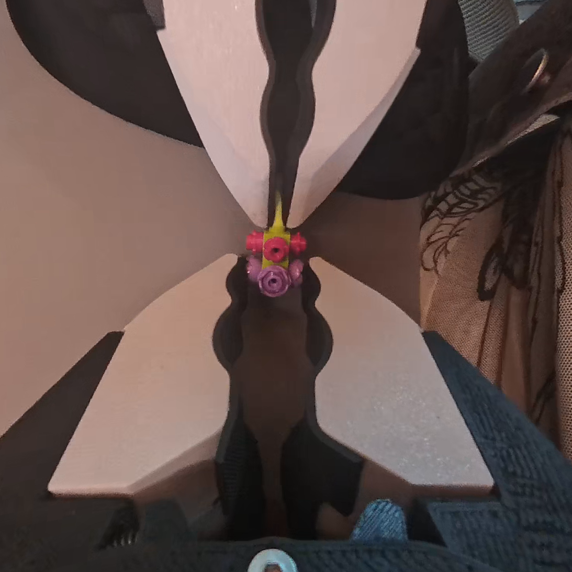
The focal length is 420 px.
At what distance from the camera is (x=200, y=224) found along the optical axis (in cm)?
14.4

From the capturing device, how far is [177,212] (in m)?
0.141

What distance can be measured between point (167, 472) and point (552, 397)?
13.0 cm

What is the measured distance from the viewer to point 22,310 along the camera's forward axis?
117 millimetres

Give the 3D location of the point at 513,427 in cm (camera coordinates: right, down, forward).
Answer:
(3.8, 2.4, 7.2)

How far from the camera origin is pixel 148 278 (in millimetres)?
133

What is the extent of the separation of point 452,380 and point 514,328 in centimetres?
10.4

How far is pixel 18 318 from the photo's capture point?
0.116 m

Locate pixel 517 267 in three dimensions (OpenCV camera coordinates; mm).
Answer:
(95, -7, 178)

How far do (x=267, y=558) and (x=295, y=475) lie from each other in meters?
0.094

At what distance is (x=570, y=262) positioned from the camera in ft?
0.447

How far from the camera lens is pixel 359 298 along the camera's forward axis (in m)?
0.104

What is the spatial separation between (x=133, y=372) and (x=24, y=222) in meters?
0.070

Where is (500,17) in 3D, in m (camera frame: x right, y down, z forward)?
(0.167, -0.211, 0.338)

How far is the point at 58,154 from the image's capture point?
12.9 centimetres

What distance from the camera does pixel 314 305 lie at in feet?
0.332
